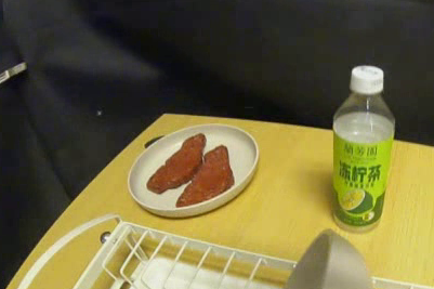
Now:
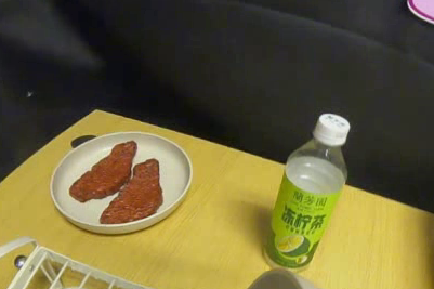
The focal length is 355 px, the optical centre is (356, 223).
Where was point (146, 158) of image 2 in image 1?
[215, 146]
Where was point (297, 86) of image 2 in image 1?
[344, 57]
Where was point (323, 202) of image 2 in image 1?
[373, 152]
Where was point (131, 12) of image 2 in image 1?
[170, 22]
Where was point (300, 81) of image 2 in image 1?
[346, 52]
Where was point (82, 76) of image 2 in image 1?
[145, 87]
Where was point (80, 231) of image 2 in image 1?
[159, 218]
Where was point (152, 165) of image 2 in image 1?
[220, 151]
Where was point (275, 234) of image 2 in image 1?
[338, 193]
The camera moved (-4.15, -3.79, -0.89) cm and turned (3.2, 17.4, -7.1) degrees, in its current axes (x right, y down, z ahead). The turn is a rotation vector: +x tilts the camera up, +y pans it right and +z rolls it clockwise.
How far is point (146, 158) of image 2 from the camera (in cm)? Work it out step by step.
Same point in image 1: (215, 146)
Lens distortion: too large to triangulate
Depth by eye ≈ 43.1 cm
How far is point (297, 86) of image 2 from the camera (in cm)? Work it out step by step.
Same point in image 1: (344, 57)
Lens distortion: too large to triangulate
Depth by eye ≈ 51.2 cm
